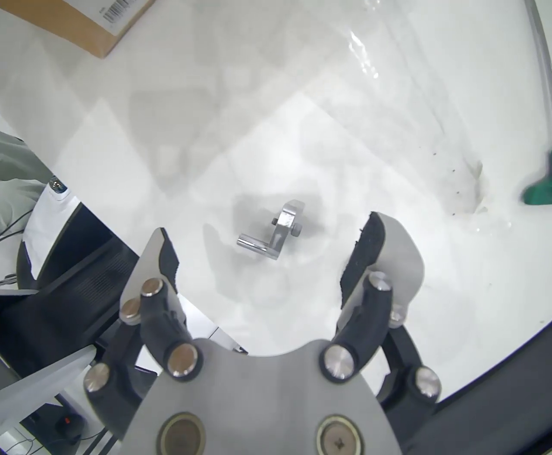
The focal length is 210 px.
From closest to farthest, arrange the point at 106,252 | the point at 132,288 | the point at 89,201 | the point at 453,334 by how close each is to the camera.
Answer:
the point at 132,288 < the point at 453,334 < the point at 89,201 < the point at 106,252

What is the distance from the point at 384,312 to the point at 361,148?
11.5cm

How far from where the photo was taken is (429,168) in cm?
13.8

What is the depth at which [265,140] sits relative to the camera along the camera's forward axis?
15.6 cm

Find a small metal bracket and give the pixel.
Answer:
(279, 226)

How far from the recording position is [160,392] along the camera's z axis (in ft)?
0.17

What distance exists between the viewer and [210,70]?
151mm

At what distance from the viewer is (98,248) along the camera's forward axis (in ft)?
1.74

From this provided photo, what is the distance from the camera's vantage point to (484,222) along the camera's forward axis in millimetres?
138

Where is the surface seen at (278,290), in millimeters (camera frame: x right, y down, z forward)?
(10, 62, 180)

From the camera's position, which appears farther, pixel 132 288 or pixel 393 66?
pixel 393 66

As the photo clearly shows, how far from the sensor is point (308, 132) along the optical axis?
0.487 feet

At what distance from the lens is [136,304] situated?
0.08 m

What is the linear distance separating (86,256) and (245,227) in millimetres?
638

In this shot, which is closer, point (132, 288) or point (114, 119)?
point (132, 288)

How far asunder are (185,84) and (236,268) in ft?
0.51

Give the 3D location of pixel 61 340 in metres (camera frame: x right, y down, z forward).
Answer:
(-0.460, 0.270, 0.426)

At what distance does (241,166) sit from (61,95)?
18.4 centimetres
